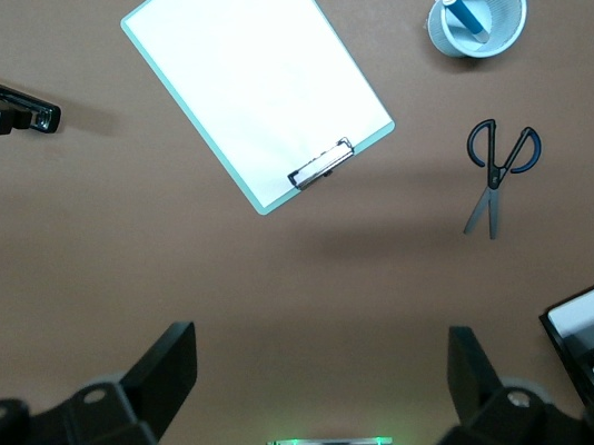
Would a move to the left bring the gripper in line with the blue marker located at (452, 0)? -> Nope.
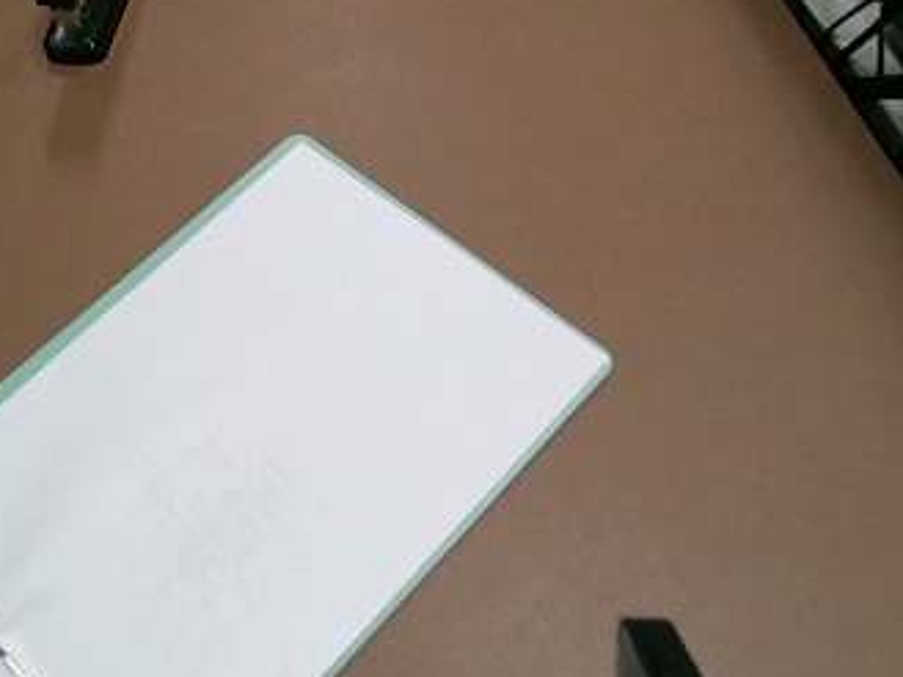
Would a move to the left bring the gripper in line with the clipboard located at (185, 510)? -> Yep.
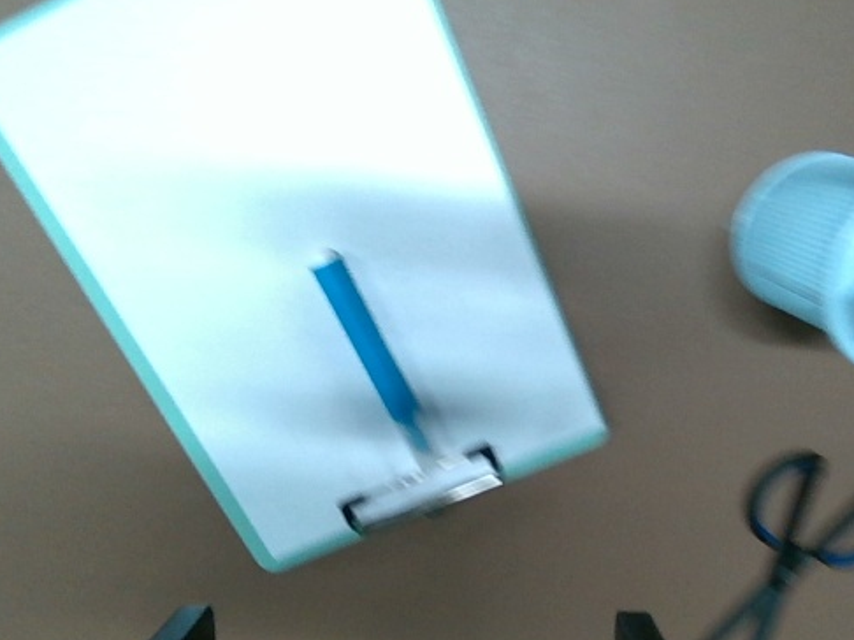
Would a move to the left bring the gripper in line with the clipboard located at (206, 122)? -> Yep.
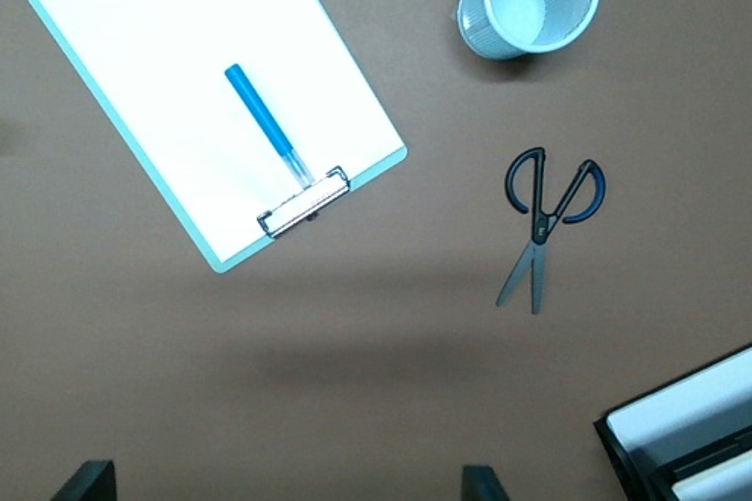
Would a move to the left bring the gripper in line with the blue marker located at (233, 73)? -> Yep.
